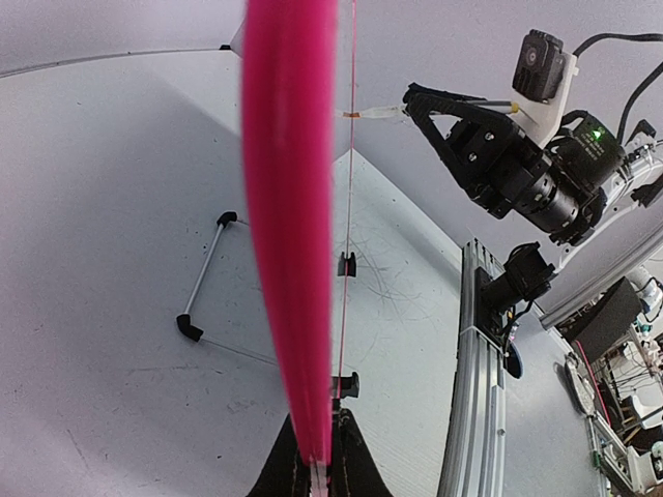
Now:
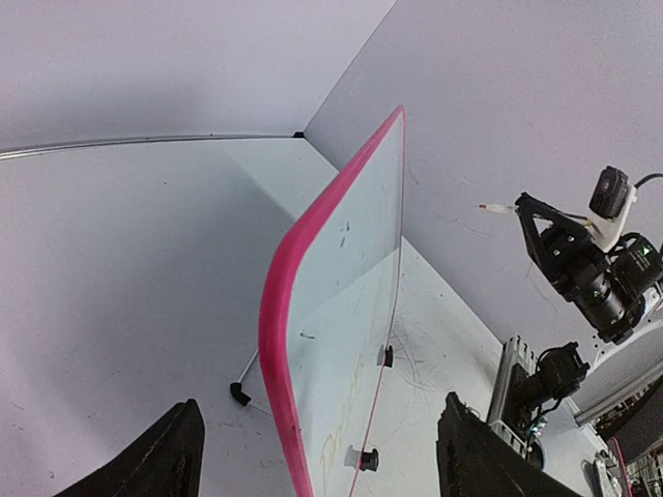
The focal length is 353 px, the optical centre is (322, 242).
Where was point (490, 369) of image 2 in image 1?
[453, 274]
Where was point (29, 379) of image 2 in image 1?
out of view
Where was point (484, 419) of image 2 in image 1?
[456, 327]
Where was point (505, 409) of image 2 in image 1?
[475, 314]
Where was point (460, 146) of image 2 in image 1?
[402, 45]
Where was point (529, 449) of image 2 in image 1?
[506, 355]
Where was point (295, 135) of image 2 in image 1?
[221, 47]
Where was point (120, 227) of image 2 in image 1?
[30, 157]
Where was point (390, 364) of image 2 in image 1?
[353, 274]
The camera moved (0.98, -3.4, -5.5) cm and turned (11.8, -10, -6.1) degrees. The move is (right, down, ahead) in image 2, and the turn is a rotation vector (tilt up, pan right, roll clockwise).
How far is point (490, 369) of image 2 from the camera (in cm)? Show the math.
Same point in image 1: (453, 274)
Lens distortion: too large to triangulate
Estimated depth: about 61.8 cm
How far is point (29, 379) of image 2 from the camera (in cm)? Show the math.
Same point in image 1: out of view, so can't triangulate
Estimated depth: about 20.7 cm
